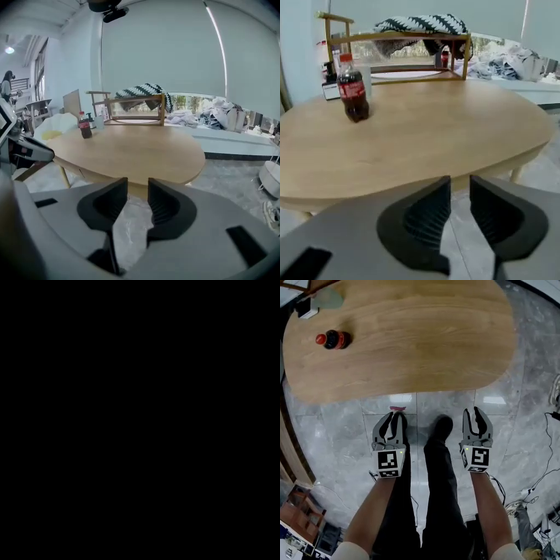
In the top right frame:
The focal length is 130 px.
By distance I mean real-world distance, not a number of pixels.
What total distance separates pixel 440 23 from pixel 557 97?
1831mm

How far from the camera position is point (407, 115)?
340 millimetres

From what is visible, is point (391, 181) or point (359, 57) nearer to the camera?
point (391, 181)

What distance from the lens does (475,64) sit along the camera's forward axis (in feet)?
2.783

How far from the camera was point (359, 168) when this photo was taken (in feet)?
0.732

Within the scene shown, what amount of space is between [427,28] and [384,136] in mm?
450

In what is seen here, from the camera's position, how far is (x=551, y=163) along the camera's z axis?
0.586 meters

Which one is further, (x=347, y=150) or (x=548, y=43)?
(x=548, y=43)

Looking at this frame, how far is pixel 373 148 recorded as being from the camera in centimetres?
25.7

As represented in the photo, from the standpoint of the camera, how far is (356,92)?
281mm

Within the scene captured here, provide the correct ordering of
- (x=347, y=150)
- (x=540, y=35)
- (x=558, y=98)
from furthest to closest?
(x=558, y=98)
(x=540, y=35)
(x=347, y=150)

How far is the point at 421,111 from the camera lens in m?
0.352

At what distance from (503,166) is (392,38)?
0.636 meters

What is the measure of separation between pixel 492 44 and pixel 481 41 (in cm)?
15.9

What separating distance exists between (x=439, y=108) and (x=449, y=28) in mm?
379

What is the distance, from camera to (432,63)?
40.24 inches

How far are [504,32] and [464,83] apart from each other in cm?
86.2

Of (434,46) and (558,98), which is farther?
(558,98)

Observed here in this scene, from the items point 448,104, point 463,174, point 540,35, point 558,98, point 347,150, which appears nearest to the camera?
point 463,174

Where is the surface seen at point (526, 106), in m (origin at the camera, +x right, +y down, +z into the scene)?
(0.373, -0.107, 0.332)

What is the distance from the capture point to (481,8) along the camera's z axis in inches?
23.27

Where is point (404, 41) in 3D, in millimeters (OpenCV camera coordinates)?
(-136, -606, 677)

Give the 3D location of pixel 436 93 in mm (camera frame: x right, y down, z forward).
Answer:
(55, -172, 449)
